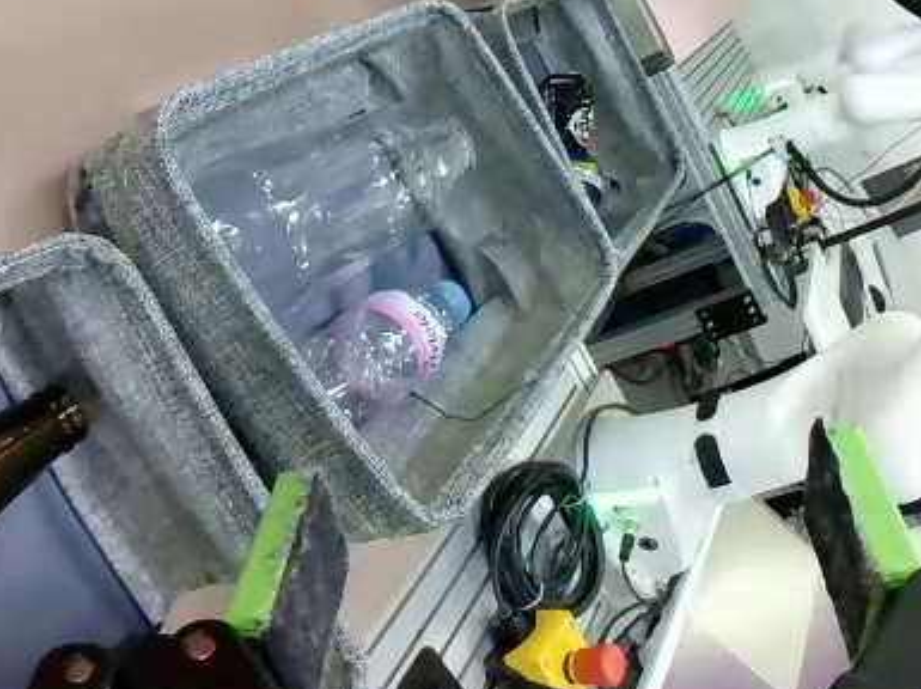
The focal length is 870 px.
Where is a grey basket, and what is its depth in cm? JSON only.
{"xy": [529, 250], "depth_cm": 60.2}
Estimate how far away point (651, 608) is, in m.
0.905
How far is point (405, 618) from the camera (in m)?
0.640
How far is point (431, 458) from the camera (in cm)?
45.1
